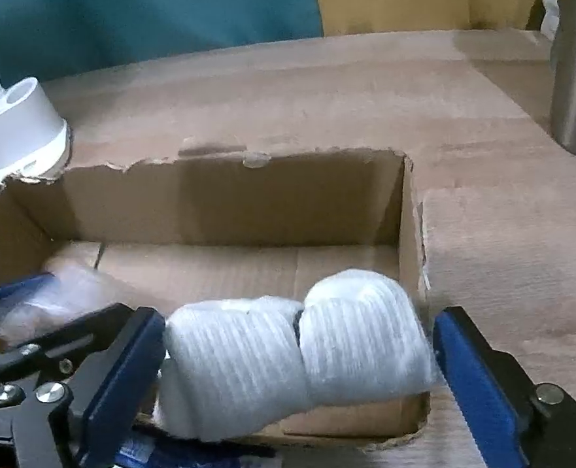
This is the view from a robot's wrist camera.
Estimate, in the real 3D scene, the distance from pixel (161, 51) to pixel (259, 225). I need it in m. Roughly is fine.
0.34 meters.

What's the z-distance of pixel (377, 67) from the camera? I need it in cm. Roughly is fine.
35 centimeters.

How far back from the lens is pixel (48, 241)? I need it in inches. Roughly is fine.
11 inches.

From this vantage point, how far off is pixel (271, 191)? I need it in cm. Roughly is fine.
20 centimeters.

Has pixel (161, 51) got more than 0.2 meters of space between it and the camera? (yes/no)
Yes.

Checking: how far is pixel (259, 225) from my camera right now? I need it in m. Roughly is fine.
0.22 meters.

